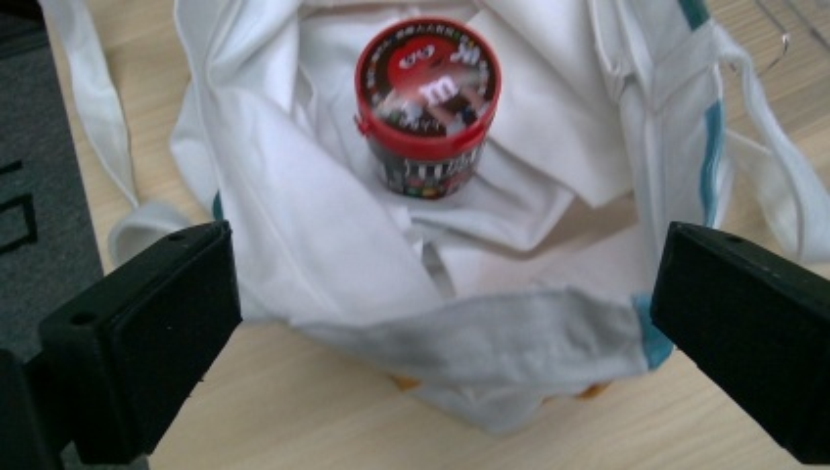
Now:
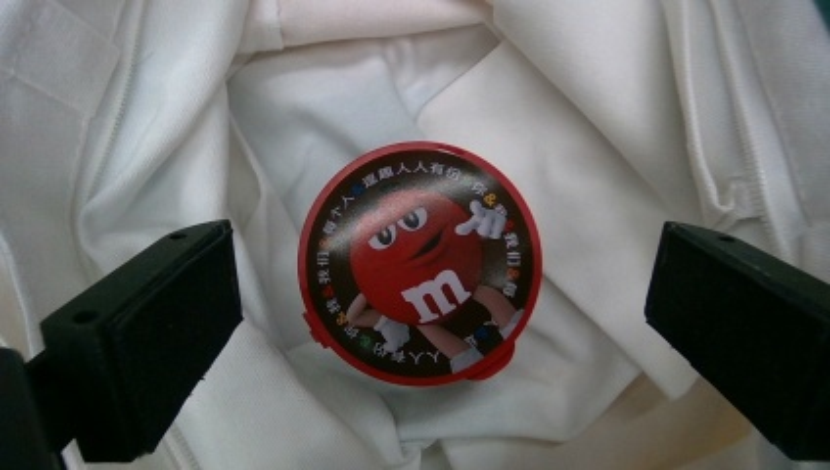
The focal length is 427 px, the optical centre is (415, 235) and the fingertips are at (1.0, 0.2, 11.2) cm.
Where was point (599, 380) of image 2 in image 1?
[548, 211]
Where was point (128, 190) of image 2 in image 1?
[236, 59]
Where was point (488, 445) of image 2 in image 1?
[470, 251]
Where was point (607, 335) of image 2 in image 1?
[552, 179]
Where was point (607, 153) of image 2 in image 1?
[552, 77]
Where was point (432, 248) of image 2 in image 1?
[436, 65]
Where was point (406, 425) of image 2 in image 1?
[415, 210]
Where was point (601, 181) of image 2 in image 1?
[550, 96]
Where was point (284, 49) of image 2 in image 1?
[333, 9]
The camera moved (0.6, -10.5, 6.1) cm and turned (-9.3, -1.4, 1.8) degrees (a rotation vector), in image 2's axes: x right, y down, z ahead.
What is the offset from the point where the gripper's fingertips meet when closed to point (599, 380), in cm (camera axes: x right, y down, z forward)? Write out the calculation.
Same point in image 1: (548, 211)
Lens distortion: small
Without the rotation = (548, 211) rotated by (9.3, 1.4, -1.8) degrees = (561, 135)
Disparity in y = 135 - 380 = -245 px
Pixels from centre = 135 - 235 = -100 px
Depth = (focal length * move down - pixels from centre * move ahead) / disparity = (427 * (-10.5) - (-100) * 6.1) / (-245) = (-4483.5 - (-610)) / (-245) = -3873.5 / (-245) = 15.8 cm
Right of the camera = (x - centre x) * depth / focal length = (599 - 415) * 15.8 / 427 = 6.8 cm
Down from the camera = (y - centre y) * depth / focal length = (380 - 235) * 15.8 / 427 = 5.4 cm
Offset = (right, down, depth) - fingertips = (6.8, 5.4, 15.8) - (1.0, 0.2, 11.2) = (5.8, 5.2, 4.6) cm
Would the fingertips close on that exact spot? no
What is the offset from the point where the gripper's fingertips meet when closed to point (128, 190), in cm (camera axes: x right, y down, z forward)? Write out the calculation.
Same point in image 1: (236, 59)
Lens distortion: small
Without the rotation = (236, 59) rotated by (9.3, 1.4, -1.8) degrees = (227, -20)
Disparity in y = -20 - 190 = -210 px
Pixels from centre = -20 - 235 = -255 px
Depth = (focal length * move down - pixels from centre * move ahead) / disparity = (427 * (-10.5) - (-255) * 6.1) / (-210) = (-4483.5 - (-1555.5)) / (-210) = -2928 / (-210) = 13.9 cm
Right of the camera: about -9.5 cm
Down from the camera: about -1.5 cm
Offset = (right, down, depth) - fingertips = (-9.5, -1.5, 13.9) - (1.0, 0.2, 11.2) = (-10.5, -1.7, 2.7) cm
Would the fingertips close on that exact spot? no
